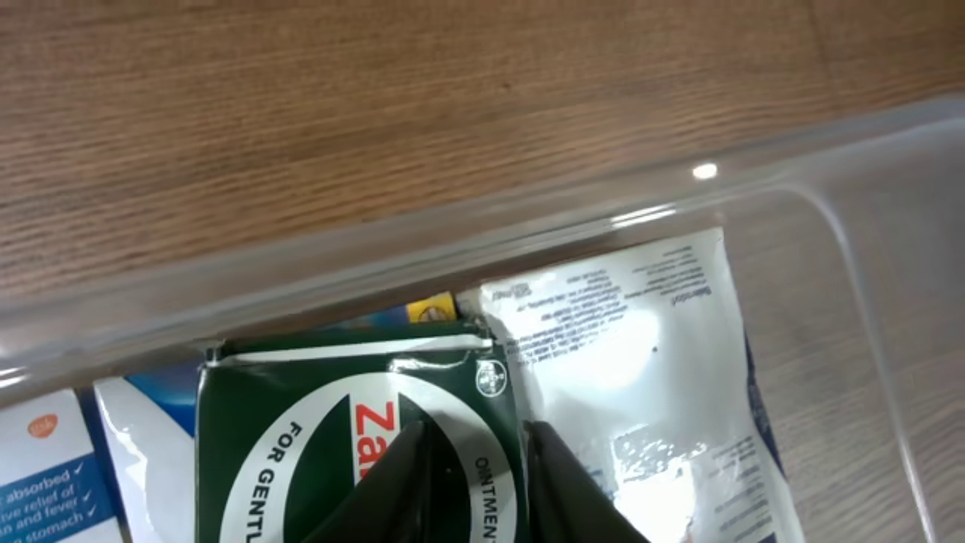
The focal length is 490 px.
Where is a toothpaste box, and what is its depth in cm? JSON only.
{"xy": [55, 500], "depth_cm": 9.7}
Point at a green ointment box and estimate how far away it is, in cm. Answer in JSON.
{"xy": [309, 397], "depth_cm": 8.6}
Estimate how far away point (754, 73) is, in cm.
20.7
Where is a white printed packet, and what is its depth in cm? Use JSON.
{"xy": [618, 323], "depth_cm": 12.1}
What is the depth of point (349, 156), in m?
0.152
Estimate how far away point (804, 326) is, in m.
0.201
